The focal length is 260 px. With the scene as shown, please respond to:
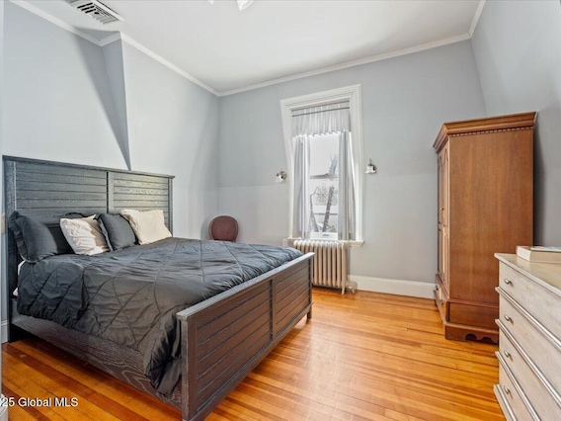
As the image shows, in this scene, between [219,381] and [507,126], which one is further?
[507,126]

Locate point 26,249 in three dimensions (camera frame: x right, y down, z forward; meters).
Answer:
(-2.12, 0.33, 2.30)

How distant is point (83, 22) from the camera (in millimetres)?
2797

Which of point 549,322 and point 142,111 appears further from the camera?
point 142,111

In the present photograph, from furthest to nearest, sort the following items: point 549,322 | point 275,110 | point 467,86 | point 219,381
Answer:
point 275,110 → point 467,86 → point 219,381 → point 549,322

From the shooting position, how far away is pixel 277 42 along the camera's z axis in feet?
10.2

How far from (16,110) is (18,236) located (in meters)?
1.14

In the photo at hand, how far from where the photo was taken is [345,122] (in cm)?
364

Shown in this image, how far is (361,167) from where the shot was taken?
3.55 metres

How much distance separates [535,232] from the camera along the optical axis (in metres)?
2.10

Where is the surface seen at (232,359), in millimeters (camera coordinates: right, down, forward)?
(-281, 887, 1579)

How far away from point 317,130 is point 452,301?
8.93ft

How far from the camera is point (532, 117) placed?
195 centimetres

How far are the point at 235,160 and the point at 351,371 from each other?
3607 millimetres

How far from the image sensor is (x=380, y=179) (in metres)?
3.45

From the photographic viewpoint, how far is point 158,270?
180 centimetres

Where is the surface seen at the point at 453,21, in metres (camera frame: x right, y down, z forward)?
(1.84, -2.00, 2.67)

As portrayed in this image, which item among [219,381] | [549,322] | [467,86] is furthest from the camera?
[467,86]

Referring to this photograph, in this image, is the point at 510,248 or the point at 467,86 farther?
the point at 467,86

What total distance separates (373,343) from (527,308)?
1.32 meters

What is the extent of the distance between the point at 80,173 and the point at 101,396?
220 centimetres

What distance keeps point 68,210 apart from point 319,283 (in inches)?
119

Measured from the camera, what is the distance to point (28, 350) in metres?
2.22
